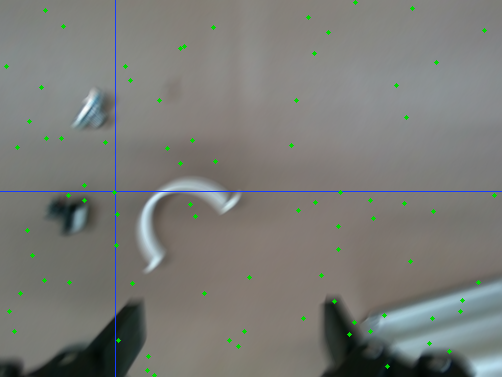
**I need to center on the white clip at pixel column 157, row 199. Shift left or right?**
Left.

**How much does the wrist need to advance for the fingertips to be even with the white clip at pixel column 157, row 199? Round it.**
34 centimetres.

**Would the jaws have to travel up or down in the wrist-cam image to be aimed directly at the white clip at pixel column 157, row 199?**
Up.

